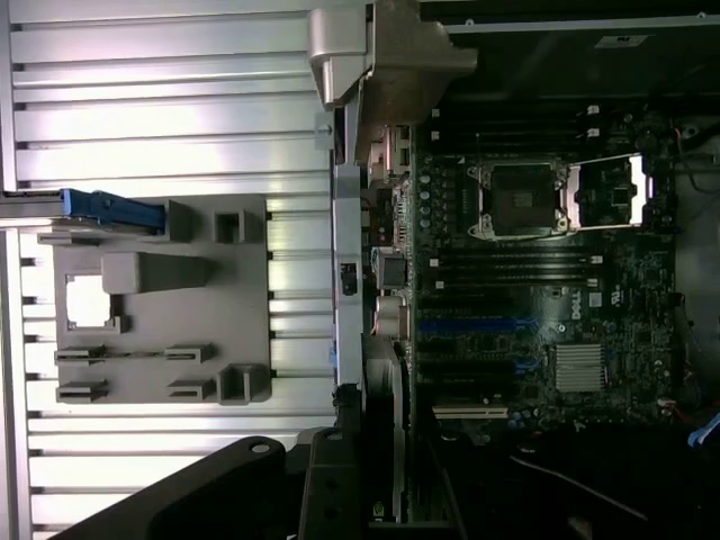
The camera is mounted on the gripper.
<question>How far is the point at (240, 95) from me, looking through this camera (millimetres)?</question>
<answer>442</answer>
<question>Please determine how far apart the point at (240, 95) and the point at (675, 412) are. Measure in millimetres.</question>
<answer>518</answer>
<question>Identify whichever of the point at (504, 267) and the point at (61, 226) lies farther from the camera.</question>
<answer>point at (504, 267)</answer>
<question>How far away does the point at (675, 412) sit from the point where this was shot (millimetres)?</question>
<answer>408</answer>
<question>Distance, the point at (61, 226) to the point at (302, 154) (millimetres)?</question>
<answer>219</answer>
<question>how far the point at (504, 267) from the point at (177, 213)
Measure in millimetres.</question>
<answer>314</answer>
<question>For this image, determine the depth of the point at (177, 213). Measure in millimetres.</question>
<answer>419</answer>
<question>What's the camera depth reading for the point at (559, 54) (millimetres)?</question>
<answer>315</answer>
